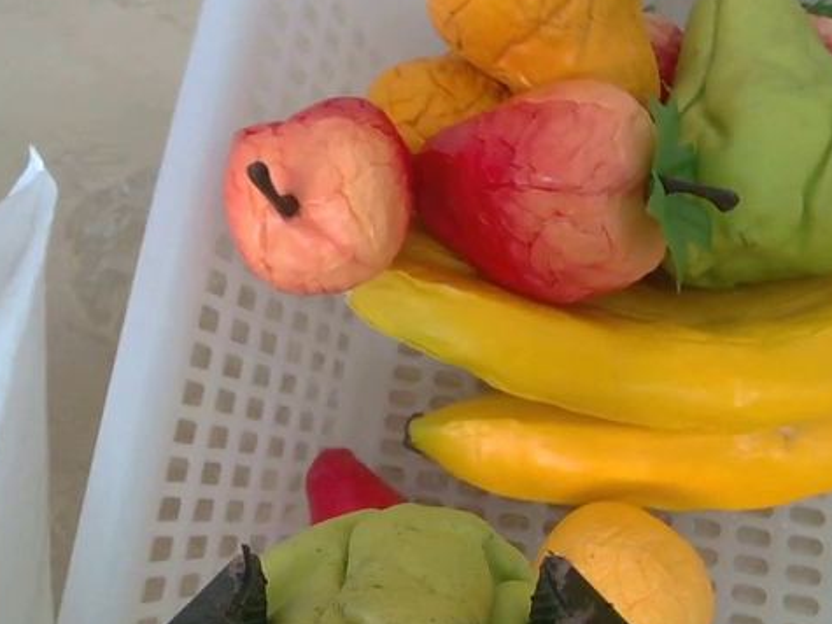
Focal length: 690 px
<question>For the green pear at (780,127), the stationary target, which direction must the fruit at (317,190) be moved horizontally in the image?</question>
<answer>Right</answer>
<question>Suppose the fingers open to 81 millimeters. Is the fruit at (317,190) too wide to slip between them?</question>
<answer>No</answer>
